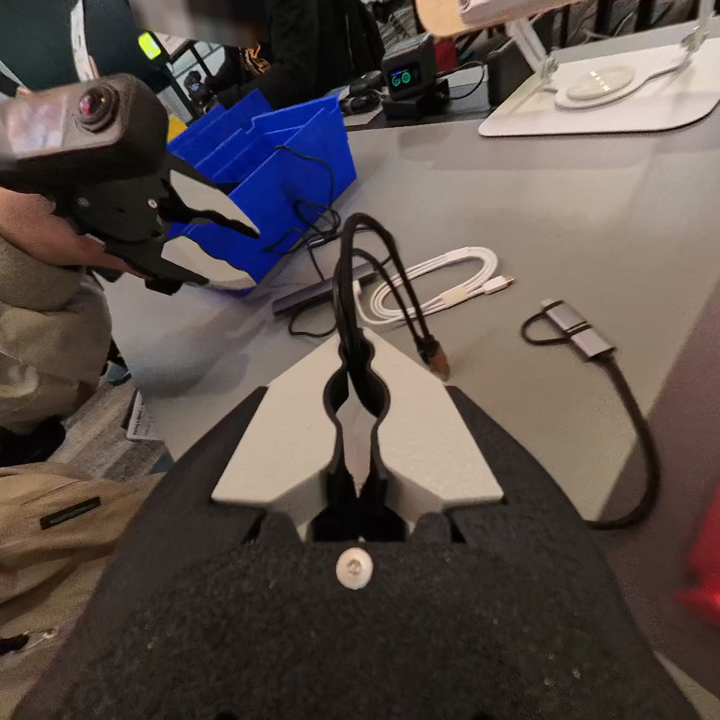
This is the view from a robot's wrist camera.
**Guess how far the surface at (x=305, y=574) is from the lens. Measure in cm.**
About 5 cm.

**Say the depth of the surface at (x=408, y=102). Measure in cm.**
Depth: 50 cm.

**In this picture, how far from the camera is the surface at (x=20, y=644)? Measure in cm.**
It's roughly 19 cm from the lens.

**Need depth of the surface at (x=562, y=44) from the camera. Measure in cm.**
Approximately 141 cm.

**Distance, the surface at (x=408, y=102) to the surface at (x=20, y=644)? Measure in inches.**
Close to 29 in.

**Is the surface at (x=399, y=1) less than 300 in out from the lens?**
Yes

